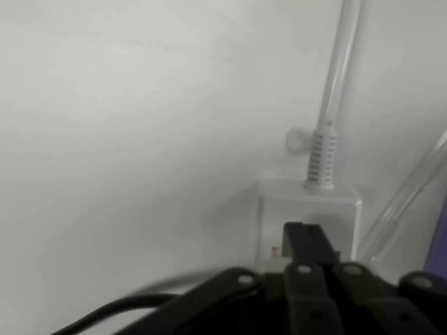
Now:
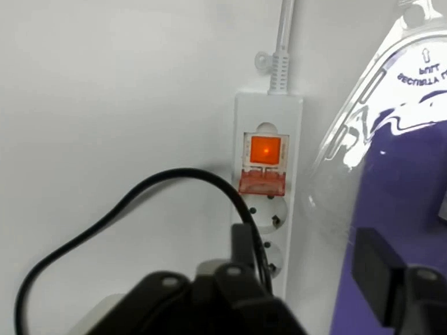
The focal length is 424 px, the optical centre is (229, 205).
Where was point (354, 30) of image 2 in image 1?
[422, 88]
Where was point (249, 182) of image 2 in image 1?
hidden
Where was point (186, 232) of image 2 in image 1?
out of view
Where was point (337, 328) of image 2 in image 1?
out of view
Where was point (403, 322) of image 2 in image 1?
on the gripper
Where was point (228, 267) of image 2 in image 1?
on the gripper
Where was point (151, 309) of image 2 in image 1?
on the gripper
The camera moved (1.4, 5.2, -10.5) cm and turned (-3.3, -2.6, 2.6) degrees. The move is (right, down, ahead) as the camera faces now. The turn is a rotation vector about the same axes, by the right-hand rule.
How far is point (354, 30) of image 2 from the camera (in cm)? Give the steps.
Match in image 1: (422, 88)
Lens distortion: small
Corrected for the turn = (422, 88) rotated by (3.3, 2.6, -2.6) degrees = (443, 49)
Parallax in x = 443 - 354 = 89 px
Pixels from centre = 443 - 229 = 214 px
Depth = (focal length · move right - pixels from centre · move ahead) / parallax = (424 · 1.4 - 214 · (-10.5)) / 89 = (593.6 - (-2247)) / 89 = 2840.6 / 89 = 31.9 cm
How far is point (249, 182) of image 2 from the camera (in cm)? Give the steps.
Match in image 1: hidden, so can't triangulate
Depth by eye ≈ 31.7 cm
